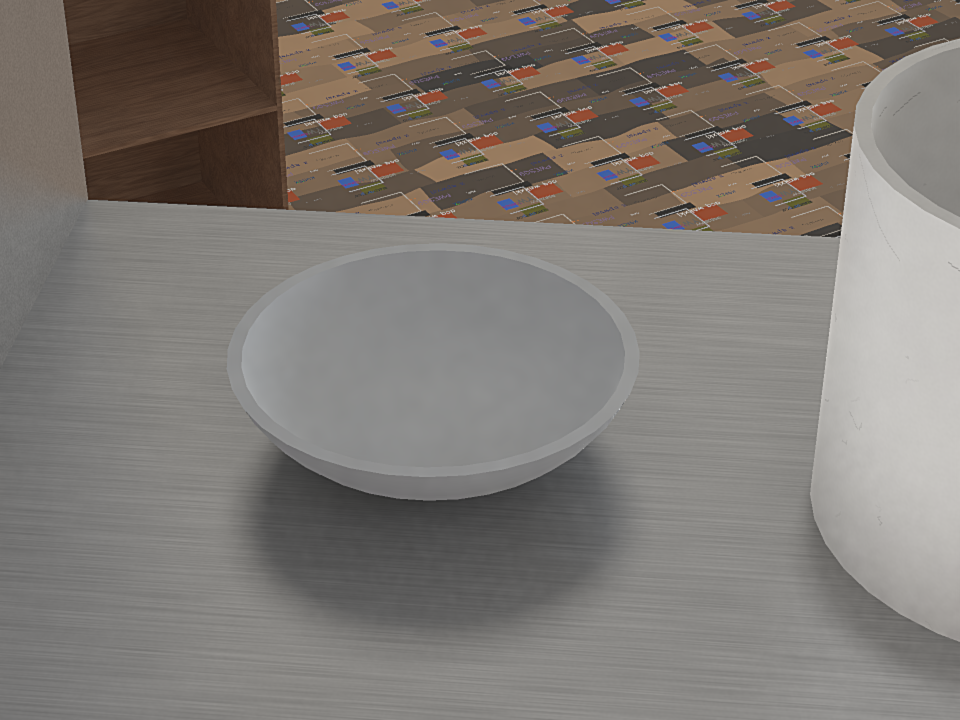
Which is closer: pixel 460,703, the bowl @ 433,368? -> Comparing how far pixel 460,703 and the bowl @ 433,368 are from the camera, the nearer is pixel 460,703.
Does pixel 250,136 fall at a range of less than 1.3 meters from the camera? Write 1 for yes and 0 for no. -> 0
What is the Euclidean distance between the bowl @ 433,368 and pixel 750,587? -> The estimated distance from pixel 750,587 to the bowl @ 433,368 is 0.09 meters.
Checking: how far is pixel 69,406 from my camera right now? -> In this image, the depth of pixel 69,406 is roughly 0.43 meters.
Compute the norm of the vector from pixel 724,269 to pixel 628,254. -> The distance from pixel 724,269 to pixel 628,254 is 0.02 meters.
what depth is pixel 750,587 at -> The distance between the lens and pixel 750,587 is 0.38 meters.
